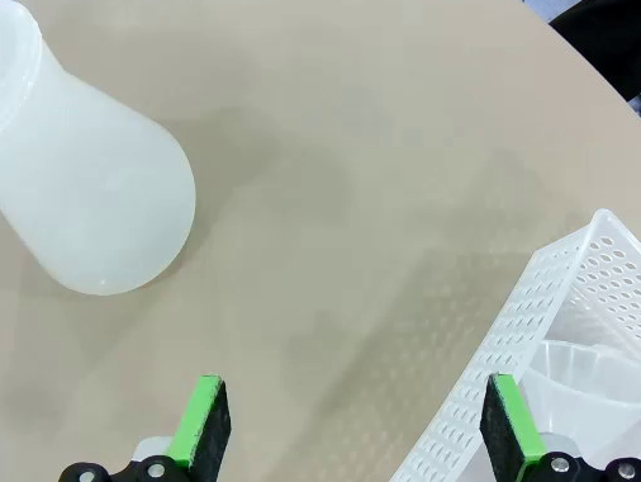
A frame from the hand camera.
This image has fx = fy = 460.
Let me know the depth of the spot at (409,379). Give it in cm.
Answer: 25.9
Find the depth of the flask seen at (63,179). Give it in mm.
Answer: 139
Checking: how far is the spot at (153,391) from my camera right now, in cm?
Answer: 24.0
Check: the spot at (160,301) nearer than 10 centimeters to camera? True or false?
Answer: false
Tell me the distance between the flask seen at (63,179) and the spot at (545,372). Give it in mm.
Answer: 291
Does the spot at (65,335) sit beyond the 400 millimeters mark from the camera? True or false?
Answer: false
